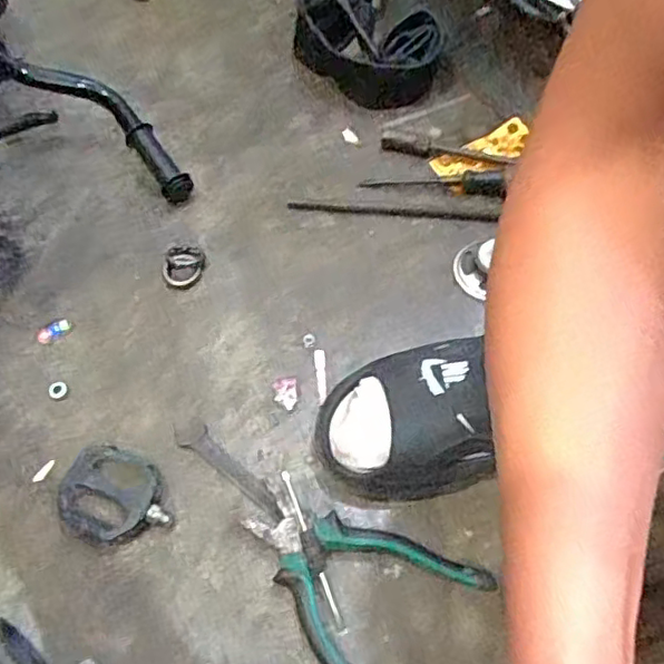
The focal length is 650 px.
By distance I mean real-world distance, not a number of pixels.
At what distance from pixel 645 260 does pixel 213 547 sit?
0.36m

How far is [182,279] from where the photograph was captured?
2.033ft

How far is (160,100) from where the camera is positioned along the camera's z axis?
752 mm

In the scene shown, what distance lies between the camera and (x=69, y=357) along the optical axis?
1.883 feet

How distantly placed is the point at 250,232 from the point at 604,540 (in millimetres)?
481

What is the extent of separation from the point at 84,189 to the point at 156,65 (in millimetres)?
202

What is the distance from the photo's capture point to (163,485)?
51.2cm

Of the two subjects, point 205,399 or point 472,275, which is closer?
point 205,399

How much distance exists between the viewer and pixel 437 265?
0.65m

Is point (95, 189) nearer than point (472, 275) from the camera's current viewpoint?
No

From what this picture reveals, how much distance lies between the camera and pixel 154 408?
0.56 m

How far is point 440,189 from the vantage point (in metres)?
0.69

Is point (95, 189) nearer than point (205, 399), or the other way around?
point (205, 399)

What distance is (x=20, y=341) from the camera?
1.897ft

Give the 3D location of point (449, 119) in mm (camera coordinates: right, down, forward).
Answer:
(126, -230, 751)

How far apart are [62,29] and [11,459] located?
22.23 inches

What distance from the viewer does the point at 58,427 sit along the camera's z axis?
1.760ft

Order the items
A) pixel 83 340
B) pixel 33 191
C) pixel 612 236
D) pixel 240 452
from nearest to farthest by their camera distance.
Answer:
1. pixel 612 236
2. pixel 240 452
3. pixel 83 340
4. pixel 33 191

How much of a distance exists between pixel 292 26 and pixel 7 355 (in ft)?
1.74

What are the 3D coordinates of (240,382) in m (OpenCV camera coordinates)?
(-0.082, 0.046, 0.570)

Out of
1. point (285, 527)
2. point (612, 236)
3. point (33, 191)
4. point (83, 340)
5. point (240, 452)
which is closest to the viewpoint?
point (612, 236)

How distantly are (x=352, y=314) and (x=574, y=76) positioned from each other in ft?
1.16

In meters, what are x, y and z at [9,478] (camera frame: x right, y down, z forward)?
(-0.268, 0.122, 0.510)
